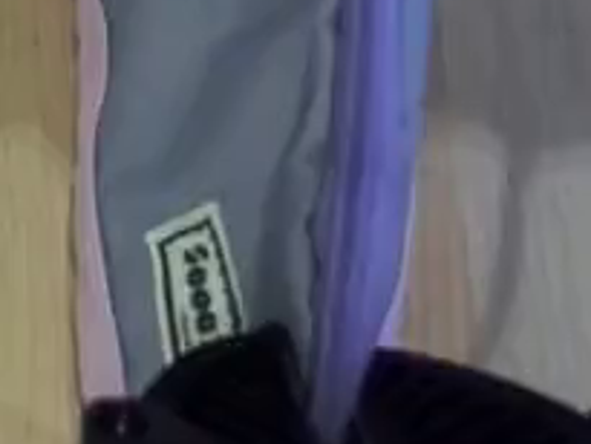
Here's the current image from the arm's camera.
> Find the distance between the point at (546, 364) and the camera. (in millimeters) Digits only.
286
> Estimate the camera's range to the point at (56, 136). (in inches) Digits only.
11.2
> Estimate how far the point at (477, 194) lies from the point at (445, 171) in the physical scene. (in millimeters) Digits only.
10
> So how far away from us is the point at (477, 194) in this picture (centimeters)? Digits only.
30.1
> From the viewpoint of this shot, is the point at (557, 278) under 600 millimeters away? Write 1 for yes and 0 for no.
1
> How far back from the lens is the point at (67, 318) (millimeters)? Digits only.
268
